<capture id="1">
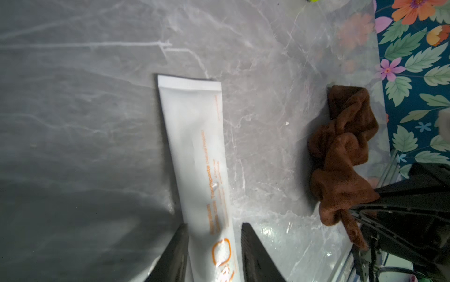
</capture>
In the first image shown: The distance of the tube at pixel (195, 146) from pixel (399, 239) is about 9 inches.
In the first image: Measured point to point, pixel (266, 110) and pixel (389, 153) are 23 inches apart.
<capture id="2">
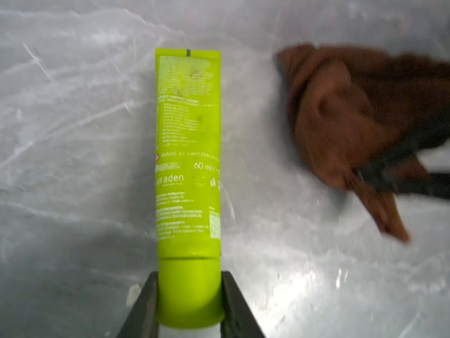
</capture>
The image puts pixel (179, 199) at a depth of 4 inches.
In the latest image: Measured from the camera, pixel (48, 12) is 7 inches away.
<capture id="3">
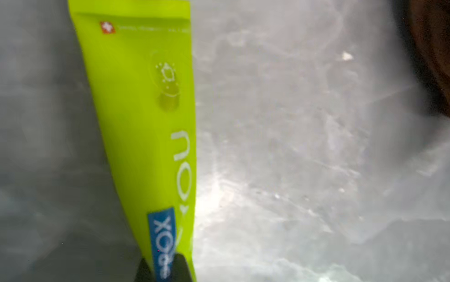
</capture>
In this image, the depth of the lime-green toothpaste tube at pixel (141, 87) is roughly 3 inches.
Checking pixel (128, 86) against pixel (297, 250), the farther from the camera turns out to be pixel (297, 250).
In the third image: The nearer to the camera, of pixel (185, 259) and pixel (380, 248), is pixel (185, 259).
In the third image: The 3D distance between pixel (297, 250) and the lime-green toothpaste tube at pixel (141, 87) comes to 4 inches.
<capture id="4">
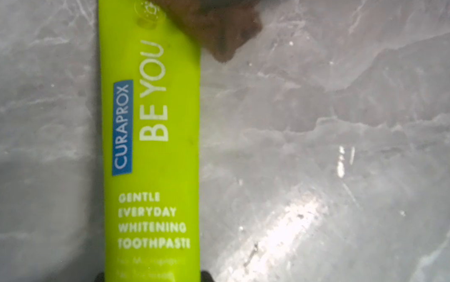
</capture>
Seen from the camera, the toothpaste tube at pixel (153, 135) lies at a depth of 4 inches.
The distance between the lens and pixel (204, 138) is 5 inches.
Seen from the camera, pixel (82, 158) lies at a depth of 4 inches.
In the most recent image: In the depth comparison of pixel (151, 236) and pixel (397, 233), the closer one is pixel (151, 236).
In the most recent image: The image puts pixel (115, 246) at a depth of 3 inches.
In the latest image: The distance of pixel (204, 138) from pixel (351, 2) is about 4 inches.
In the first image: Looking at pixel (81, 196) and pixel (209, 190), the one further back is pixel (209, 190).
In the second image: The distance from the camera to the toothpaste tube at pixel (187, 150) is 4 inches.
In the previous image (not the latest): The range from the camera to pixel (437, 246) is 8 inches.
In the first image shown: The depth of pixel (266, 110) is 7 inches.
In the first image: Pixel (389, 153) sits 19 inches from the camera.
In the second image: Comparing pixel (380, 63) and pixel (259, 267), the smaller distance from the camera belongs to pixel (259, 267).
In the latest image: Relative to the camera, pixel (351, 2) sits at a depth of 6 inches.
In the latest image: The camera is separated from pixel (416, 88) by 6 inches.
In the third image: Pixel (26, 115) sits 4 inches from the camera.
